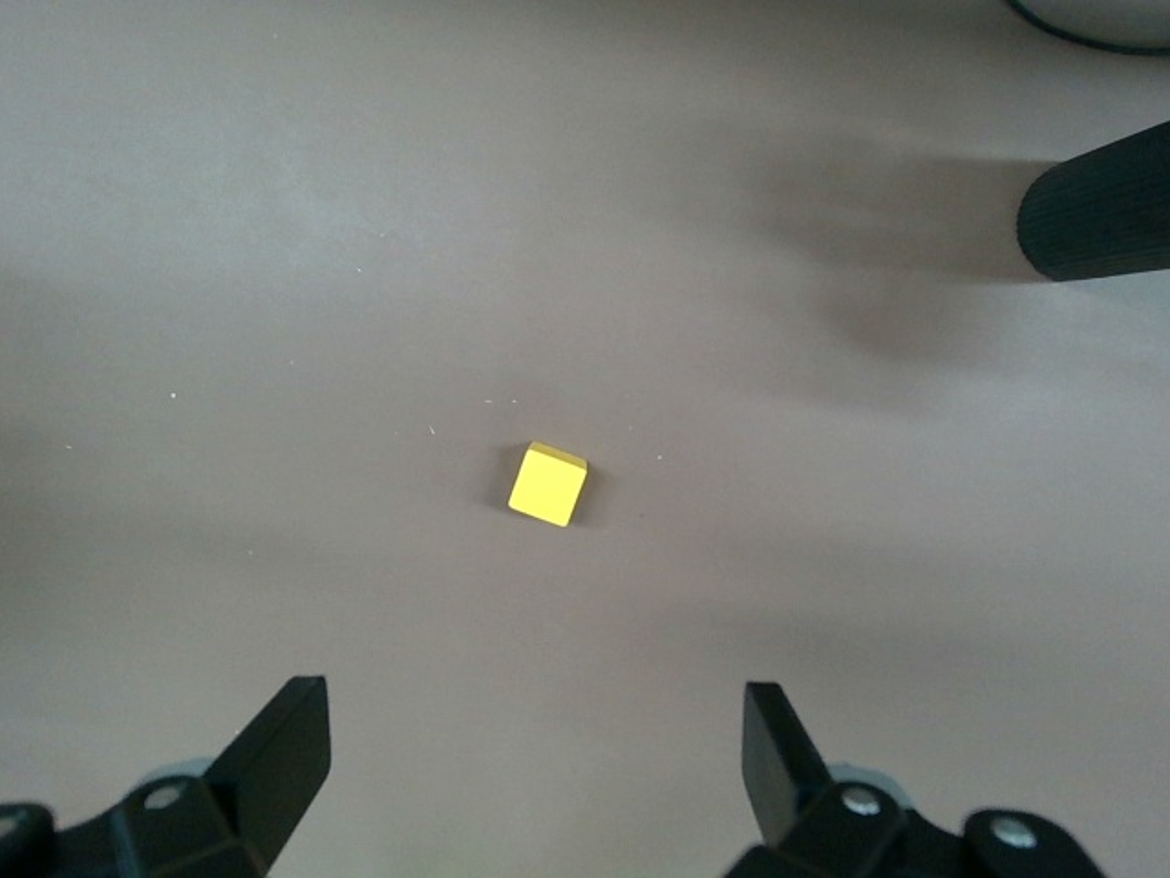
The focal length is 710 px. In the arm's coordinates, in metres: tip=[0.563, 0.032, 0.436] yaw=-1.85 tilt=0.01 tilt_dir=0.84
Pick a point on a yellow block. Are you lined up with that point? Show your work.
Yellow block: at (551, 480)
Going straight down, the gripper lands at: (574, 459)
Error right in the picture: about -0.019 m
Error up in the picture: about -0.015 m
Picture right, in the arm's axes = (cos(yaw), sin(yaw)) = (cos(-1.85), sin(-1.85)) = (-0.276, -0.961)
Picture up, in the arm's axes = (-sin(yaw), cos(yaw)) = (0.961, -0.276)
Move = error right * picture right + error up * picture up = -0.019 * (-0.276, -0.961) + (-0.015) * (0.961, -0.276) = (-0.009, 0.022) m
New position = tip + move = (0.563, 0.032) + (-0.009, 0.022) = (0.554, 0.054) m
Length of the move = sqrt((-0.009)^2 + 0.022^2) = 0.024 m
Lined up (within 0.02 m)? 0.024 >= 0.02, so no
